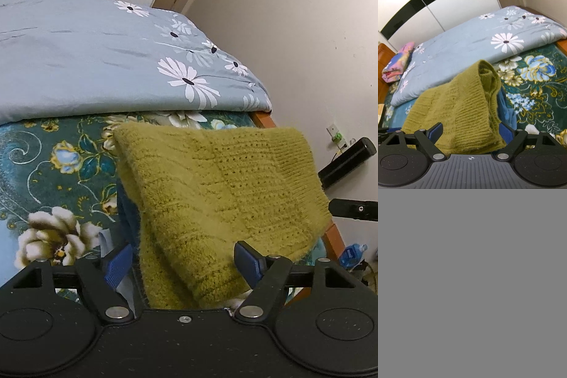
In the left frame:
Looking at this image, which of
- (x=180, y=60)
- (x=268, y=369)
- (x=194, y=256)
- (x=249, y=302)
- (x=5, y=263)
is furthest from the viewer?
(x=180, y=60)

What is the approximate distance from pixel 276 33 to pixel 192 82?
1.753 m

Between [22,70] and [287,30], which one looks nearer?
[22,70]

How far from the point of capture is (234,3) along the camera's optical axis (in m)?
1.982

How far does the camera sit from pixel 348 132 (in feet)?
4.738

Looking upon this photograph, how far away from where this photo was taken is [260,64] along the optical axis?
1952mm

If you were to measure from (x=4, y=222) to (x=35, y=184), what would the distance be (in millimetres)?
100

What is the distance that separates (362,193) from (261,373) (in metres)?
1.911

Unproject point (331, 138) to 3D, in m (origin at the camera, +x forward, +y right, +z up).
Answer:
(1.564, 1.147, 0.407)

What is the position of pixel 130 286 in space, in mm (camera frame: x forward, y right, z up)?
(334, -93, -155)

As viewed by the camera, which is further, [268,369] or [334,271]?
[334,271]

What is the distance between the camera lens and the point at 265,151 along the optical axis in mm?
203

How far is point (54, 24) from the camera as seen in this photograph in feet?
1.961

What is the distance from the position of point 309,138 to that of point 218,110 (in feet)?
4.305

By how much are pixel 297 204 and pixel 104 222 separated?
33.3cm

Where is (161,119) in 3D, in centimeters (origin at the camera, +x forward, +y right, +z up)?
(62.3, -7.8, 19.5)

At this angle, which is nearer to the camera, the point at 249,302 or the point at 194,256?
the point at 249,302

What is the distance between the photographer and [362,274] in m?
1.282

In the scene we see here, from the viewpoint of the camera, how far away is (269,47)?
1834mm

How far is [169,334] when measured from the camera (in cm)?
5.1

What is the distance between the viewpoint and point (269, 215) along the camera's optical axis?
18.1cm

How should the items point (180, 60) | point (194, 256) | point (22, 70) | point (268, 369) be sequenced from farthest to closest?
point (180, 60) > point (22, 70) > point (194, 256) > point (268, 369)

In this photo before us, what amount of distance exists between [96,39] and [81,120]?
0.389 meters
